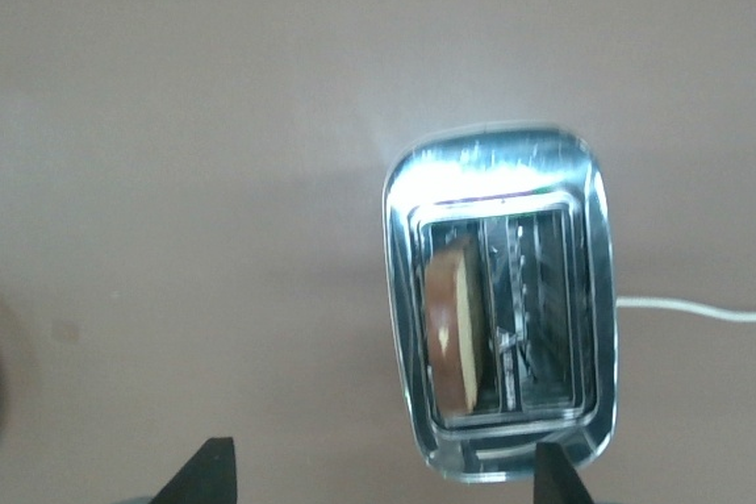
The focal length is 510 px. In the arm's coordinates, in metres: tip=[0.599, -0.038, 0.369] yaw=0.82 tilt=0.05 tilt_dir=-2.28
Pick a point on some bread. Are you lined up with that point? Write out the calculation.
Bread: pixel (454, 315)
Going straight down, the gripper lands at: (419, 321)
Gap right in the picture ~ 0.024 m
Gap up in the picture ~ 0.014 m
Picture right, in the arm's axes = (cos(yaw), sin(yaw)) = (cos(0.82), sin(0.82)) = (0.682, 0.731)
Picture up, in the arm's axes = (-sin(yaw), cos(yaw)) = (-0.731, 0.682)
Move = gap right * picture right + gap up * picture up = 0.024 * (0.682, 0.731) + 0.014 * (-0.731, 0.682) = (0.006, 0.027) m
Target = tip + move = (0.599, -0.038) + (0.006, 0.027) = (0.605, -0.011) m
Distance to move = sqrt(0.006**2 + 0.027**2) = 0.028 m
Lined up (within 0.02 m)? 0.028 >= 0.02, so no
